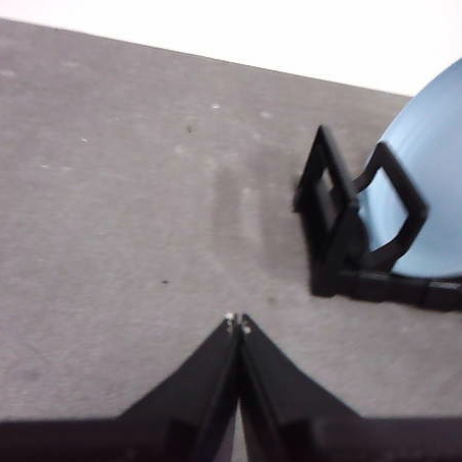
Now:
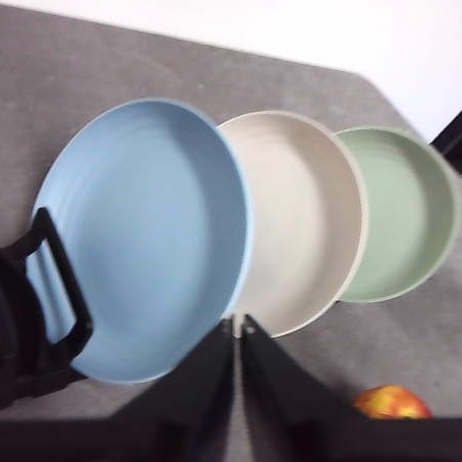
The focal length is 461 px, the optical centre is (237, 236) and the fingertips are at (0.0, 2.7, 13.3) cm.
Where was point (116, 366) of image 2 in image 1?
[440, 276]
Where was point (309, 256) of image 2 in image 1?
out of view
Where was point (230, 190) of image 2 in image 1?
out of view
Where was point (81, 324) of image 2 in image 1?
[414, 215]
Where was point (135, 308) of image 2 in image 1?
out of view
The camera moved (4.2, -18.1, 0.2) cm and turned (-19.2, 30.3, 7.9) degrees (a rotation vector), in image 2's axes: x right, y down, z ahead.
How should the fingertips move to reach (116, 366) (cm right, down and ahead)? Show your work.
In image 1: (440, 276)
Lens distortion: small
Corrected for the turn = (440, 276) rotated by (19.2, -30.3, -7.9) degrees = (178, 108)
Parallax in y = 108 - 366 = -258 px
Pixels from centre = 108 - 236 = -128 px
Depth = (focal length * move down - pixels from centre * move ahead) / parallax = (461 * (-18.1) - (-128) * 0.2) / (-258) = (-8344.1 - (-25.6)) / (-258) = -8318.5 / (-258) = 32.2 cm
Right of the camera = (x - centre x) * depth / focal length = (116 - 237) * 32.2 / 461 = -8.5 cm
Down from the camera = (y - centre y) * depth / focal length = (366 - 236) * 32.2 / 461 = 9.1 cm
Offset = (right, down, depth) - fingertips = (-8.5, 9.1, 32.2) - (0.0, 2.7, 13.3) = (-8.5, 6.4, 18.9) cm
Would closing now pinch that exact spot? no
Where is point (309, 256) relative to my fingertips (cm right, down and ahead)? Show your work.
In image 1: out of view, so can't triangulate
Depth: about 38.8 cm
Right of the camera = (x - centre x) * depth / focal length = (309 - 237) * 38.8 / 461 = 6.1 cm
Down from the camera = (y - centre y) * depth / focal length = (256 - 236) * 38.8 / 461 = 1.7 cm
Offset = (right, down, depth) - fingertips = (6.1, 1.7, 38.8) - (0.0, 2.7, 13.3) = (6.1, -1.0, 25.5) cm
Would closing now pinch that exact spot? no
